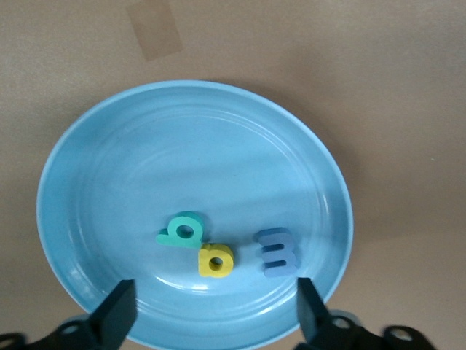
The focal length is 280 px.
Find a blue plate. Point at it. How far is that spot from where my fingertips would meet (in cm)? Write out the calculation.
Where the fingertips would meet: pixel (217, 284), depth ≈ 16.4 cm
Blue plate: pixel (109, 183), depth ≈ 18.5 cm
Forward = object depth - fingertip depth = 18.5 - 16.4 = 2.1 cm
Right of the fingertips ≈ -7.3 cm
Down from the fingertips ≈ -5.9 cm
Distance = sqrt(forward^2 + right^2 + down^2) = sqrt(2.1^2 + (-7.3)^2 + (-5.9)^2) = 9.6 cm
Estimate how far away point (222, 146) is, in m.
0.177
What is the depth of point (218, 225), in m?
0.197
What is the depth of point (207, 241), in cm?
20.2
